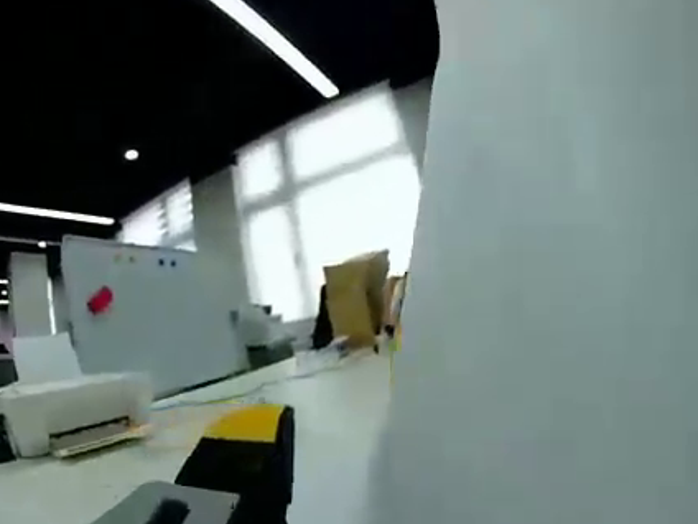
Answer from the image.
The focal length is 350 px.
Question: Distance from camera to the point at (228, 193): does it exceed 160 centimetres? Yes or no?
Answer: Yes.

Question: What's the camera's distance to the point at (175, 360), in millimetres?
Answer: 1256 millimetres.

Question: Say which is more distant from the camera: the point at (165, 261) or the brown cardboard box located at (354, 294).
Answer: The brown cardboard box located at (354, 294).

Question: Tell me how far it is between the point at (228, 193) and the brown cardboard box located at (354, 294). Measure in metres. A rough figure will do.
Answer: 2.18 metres.

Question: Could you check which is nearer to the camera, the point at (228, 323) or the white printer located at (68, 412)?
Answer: The white printer located at (68, 412).

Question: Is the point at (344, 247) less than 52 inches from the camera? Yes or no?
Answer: No.

